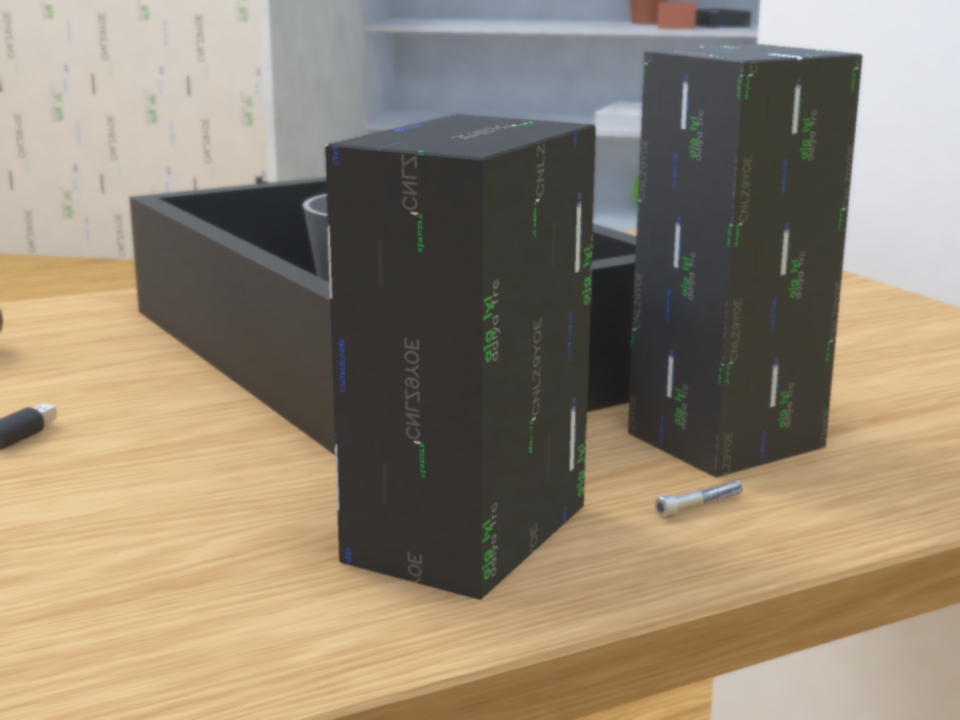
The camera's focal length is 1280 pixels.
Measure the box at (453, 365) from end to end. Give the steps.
Actual size ~ 18.3 cm
Endpoints: (446, 590), (461, 114)
Size in the image = sqrt((461 - 446)**2 + (590 - 114)**2) = 476 px
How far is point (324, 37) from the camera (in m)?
2.101
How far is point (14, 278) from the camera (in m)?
3.338
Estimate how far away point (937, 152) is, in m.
0.919
